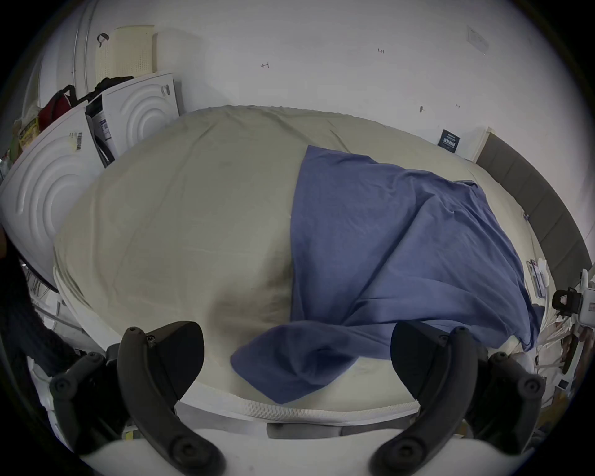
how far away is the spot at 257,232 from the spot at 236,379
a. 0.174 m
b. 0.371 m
a
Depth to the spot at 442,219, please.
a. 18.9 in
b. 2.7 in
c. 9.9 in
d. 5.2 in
c
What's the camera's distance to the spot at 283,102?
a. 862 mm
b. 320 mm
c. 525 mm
a
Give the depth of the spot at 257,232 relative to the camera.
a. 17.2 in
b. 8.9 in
b
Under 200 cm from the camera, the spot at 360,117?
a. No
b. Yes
b
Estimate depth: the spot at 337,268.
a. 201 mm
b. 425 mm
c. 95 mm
a
